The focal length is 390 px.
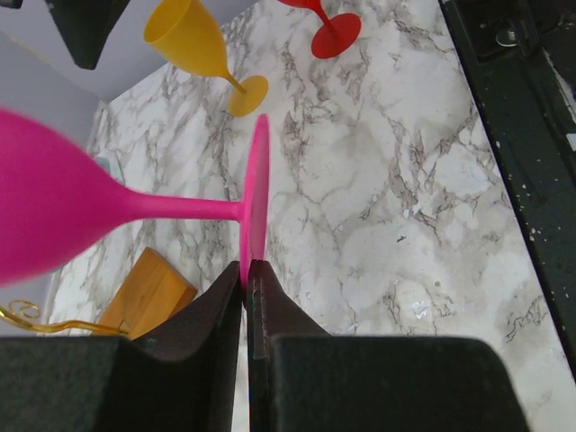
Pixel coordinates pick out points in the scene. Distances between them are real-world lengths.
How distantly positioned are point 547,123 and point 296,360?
38.9cm

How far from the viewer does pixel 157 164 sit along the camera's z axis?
2.142ft

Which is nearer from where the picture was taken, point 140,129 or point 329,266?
point 329,266

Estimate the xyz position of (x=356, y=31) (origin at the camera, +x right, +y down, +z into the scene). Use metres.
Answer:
(0.089, -0.242, 0.516)

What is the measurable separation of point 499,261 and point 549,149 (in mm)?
104

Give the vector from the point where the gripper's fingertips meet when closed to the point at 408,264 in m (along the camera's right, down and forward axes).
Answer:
(0.123, 0.023, 0.206)

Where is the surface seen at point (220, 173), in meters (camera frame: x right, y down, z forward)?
(-0.097, -0.061, 0.550)

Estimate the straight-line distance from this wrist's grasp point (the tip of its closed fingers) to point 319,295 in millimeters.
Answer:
250

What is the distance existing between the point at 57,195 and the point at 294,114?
16.08 inches

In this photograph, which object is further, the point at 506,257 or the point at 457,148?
the point at 457,148

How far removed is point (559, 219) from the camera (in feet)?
1.006

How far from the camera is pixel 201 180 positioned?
56.8 centimetres

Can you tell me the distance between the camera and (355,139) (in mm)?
444

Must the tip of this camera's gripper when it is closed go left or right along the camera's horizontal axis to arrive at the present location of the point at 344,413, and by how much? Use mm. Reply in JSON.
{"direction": "right", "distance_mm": 20}

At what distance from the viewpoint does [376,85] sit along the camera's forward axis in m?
0.461

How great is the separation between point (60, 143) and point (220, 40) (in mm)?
398

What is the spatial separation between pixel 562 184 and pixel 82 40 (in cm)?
37.0

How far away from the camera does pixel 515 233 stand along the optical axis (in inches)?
12.53

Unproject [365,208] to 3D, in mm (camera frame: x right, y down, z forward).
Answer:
(78, -8, 400)

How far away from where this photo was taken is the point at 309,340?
0.110 feet

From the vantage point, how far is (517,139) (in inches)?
13.72

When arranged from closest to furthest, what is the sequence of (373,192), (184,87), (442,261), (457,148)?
(442,261)
(457,148)
(373,192)
(184,87)

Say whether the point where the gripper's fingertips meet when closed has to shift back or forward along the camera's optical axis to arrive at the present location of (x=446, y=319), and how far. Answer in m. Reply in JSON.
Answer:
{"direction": "forward", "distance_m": 0.170}

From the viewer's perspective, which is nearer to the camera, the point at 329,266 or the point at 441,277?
the point at 441,277

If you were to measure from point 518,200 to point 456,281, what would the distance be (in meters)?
0.084

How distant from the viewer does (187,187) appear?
579 millimetres

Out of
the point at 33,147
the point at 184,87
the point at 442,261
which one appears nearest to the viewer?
the point at 33,147
